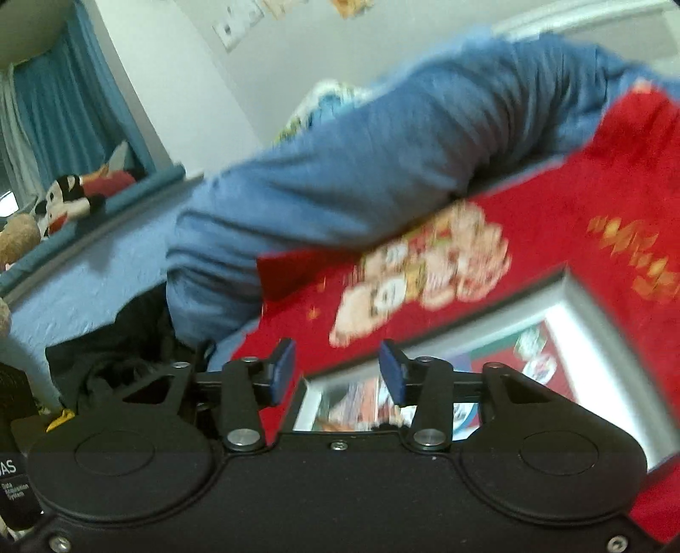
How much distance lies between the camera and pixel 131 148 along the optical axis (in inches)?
42.64

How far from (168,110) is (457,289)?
1283mm

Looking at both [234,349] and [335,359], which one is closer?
[335,359]

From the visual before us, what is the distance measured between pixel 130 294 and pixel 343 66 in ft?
3.657

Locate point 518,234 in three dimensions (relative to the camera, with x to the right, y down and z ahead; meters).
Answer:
(0.262, -0.048, 0.408)

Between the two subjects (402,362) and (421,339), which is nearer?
(402,362)

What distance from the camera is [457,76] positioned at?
493mm

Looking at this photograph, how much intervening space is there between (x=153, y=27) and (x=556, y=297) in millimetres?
1811

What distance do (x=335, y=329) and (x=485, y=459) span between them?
44.4 cm

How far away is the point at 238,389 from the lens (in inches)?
2.99

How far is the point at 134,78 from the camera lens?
0.948 metres

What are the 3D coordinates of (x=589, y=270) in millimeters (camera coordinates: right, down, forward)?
(272, 3, 264)

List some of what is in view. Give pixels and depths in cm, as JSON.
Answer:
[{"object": "flat picture book", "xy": [522, 360], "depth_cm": 23.7}]

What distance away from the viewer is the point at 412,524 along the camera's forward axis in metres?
0.035

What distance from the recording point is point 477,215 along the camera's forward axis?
53.2cm

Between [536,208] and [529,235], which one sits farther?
[536,208]

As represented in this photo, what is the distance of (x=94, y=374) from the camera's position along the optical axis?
0.444 m

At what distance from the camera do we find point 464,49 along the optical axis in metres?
0.491
